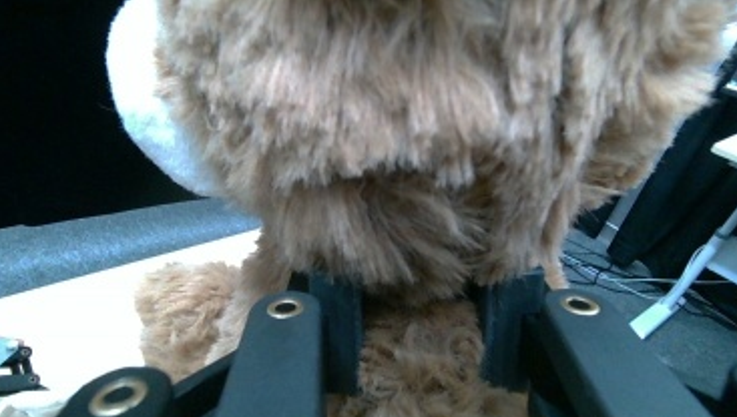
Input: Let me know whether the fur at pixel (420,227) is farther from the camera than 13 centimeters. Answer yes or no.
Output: no
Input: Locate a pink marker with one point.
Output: pink marker not found
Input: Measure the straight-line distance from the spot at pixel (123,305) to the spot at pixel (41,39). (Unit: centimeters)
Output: 119.8 centimeters
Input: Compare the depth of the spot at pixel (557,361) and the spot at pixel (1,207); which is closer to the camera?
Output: the spot at pixel (557,361)
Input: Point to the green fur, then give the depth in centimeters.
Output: green fur not found
